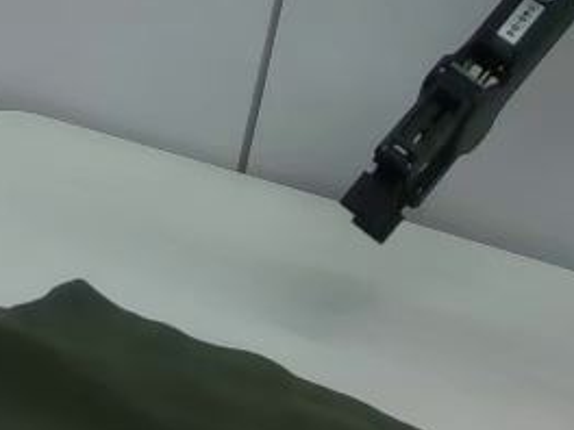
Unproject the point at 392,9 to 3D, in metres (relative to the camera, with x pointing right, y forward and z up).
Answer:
(0.066, 0.845, 0.130)

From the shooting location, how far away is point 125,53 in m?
0.895

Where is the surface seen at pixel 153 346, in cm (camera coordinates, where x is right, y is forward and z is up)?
(-5.8, 58.0, -5.8)

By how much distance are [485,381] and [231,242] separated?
0.173 meters

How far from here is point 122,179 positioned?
0.822 m

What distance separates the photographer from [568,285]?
0.821 metres

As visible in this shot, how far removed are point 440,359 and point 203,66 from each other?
0.997ft

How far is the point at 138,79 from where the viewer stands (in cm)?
89.8

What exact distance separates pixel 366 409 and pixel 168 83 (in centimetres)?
37.6

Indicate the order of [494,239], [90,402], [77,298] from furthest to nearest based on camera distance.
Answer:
[494,239] → [77,298] → [90,402]

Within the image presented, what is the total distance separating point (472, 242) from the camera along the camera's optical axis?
0.861 meters

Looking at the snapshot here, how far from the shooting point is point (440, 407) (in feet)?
2.016

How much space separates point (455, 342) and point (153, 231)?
0.175 m

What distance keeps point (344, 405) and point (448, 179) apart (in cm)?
32.1

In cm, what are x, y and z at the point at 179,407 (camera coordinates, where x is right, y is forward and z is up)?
(-4.2, 52.3, -7.5)

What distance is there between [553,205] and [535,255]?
0.033 meters

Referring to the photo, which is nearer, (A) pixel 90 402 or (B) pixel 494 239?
(A) pixel 90 402

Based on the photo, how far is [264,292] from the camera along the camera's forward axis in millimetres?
696

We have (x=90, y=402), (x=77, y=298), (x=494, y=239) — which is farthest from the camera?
(x=494, y=239)

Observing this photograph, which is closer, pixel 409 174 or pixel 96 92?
pixel 409 174

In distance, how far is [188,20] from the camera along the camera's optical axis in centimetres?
87.8

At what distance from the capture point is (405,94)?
85.8 cm

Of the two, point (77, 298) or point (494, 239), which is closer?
point (77, 298)
